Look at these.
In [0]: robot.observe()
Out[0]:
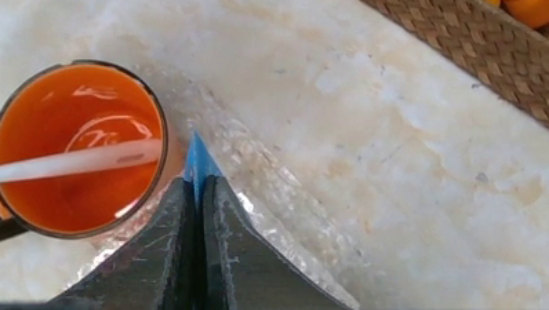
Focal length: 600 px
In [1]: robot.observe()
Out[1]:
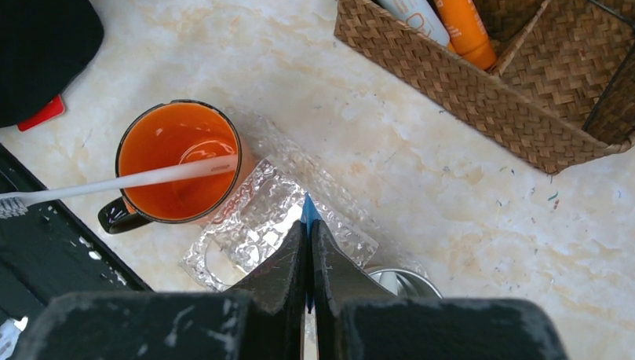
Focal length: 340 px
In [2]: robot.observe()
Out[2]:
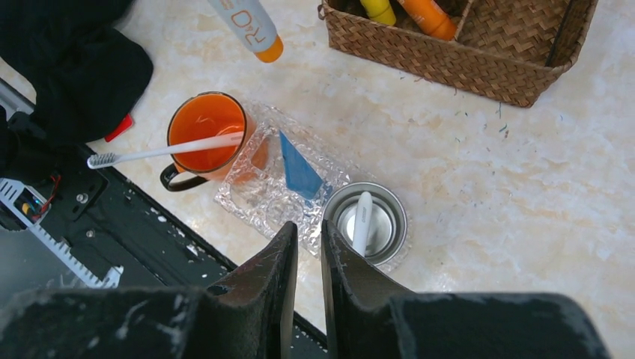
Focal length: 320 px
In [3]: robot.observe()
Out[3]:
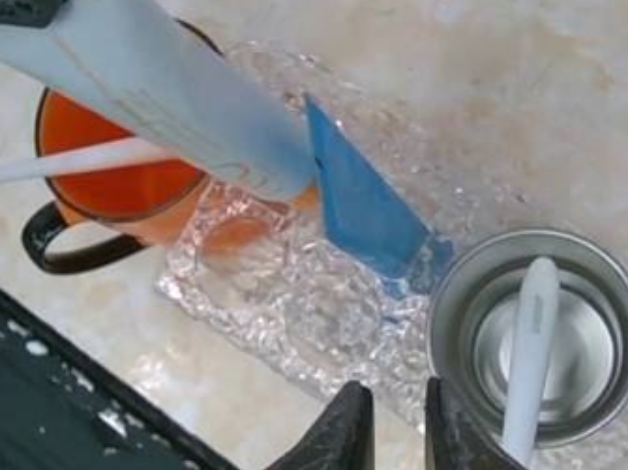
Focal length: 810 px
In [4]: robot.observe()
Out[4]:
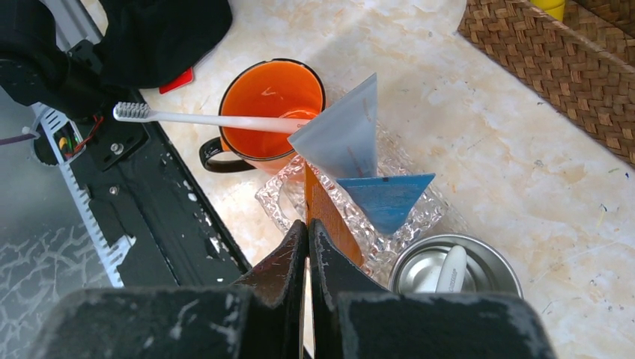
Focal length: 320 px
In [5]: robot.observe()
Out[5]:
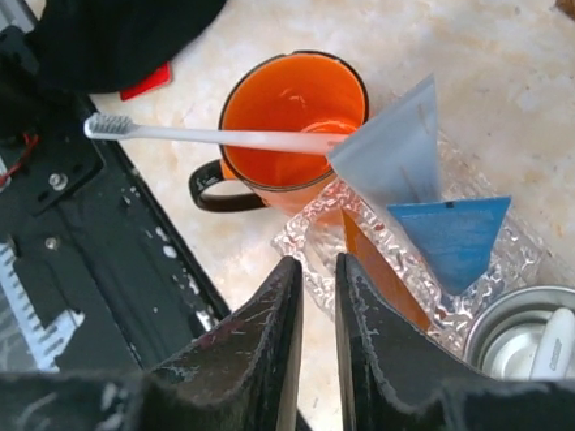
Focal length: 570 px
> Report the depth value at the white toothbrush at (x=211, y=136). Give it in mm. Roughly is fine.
Approx. 319 millimetres
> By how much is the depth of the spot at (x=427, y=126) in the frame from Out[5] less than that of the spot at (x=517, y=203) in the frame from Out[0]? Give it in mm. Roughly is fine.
150 millimetres
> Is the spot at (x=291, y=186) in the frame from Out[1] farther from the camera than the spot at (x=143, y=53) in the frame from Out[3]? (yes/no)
Yes
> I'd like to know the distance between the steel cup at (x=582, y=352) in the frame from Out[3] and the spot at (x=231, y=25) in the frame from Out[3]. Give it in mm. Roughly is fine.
Approx. 260 millimetres
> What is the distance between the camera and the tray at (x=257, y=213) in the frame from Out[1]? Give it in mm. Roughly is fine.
Approx. 236 millimetres
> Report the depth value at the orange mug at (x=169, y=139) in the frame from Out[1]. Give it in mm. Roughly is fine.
Approx. 271 millimetres
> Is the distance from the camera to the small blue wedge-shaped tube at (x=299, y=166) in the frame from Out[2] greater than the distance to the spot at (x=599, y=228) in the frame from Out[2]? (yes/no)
No
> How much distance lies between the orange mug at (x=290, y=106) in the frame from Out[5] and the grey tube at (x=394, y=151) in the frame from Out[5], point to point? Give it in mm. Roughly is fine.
Approx. 153 millimetres
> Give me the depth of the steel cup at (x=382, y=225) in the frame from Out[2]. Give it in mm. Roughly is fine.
Approx. 301 millimetres
